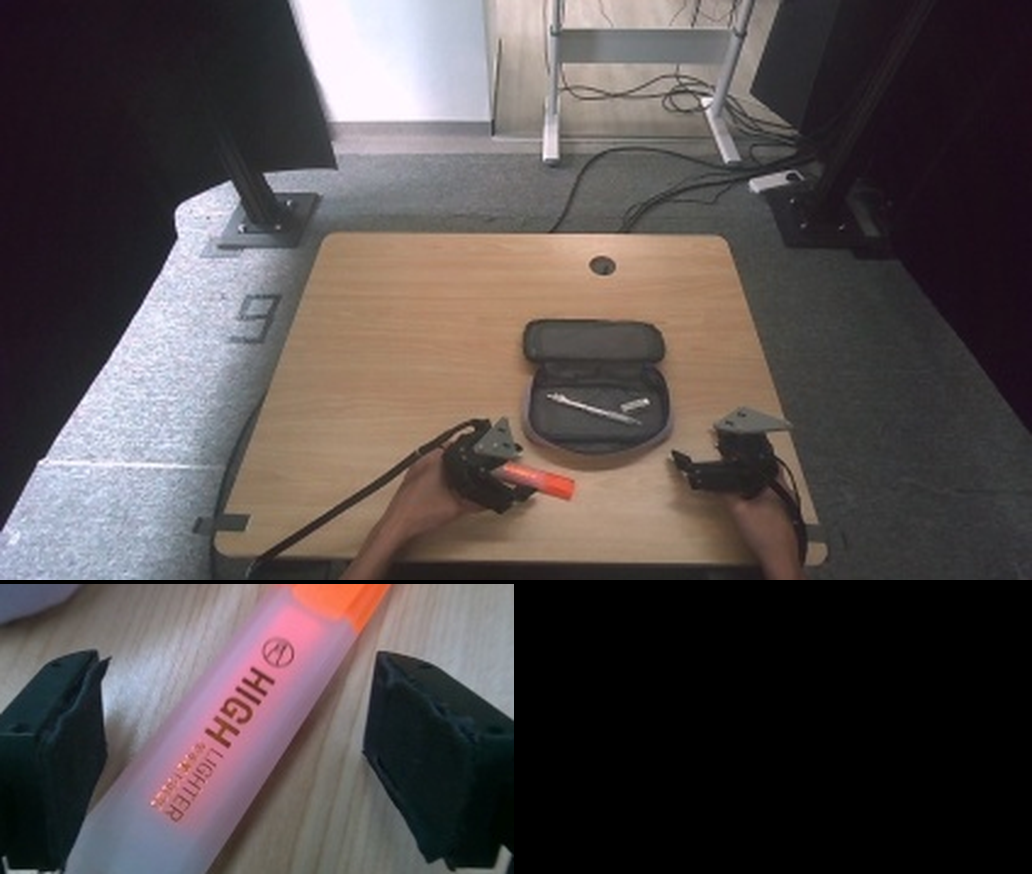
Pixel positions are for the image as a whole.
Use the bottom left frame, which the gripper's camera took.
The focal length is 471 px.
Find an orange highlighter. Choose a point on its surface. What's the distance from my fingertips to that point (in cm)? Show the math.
Where the fingertips would meet: at (249, 700), depth: about 11.2 cm
Orange highlighter: at (236, 725), depth: about 9.8 cm
Forward = object depth - fingertip depth = 9.8 - 11.2 = -1.4 cm
Right of the fingertips: about -0.4 cm
Down from the fingertips: about 0.5 cm
Total distance = sqrt(forward^2 + right^2 + down^2) = sqrt((-1.4)^2 + (-0.4)^2 + 0.5^2) = 1.5 cm
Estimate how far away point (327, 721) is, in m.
0.11
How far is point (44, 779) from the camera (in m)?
0.07
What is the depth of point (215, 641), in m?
0.12
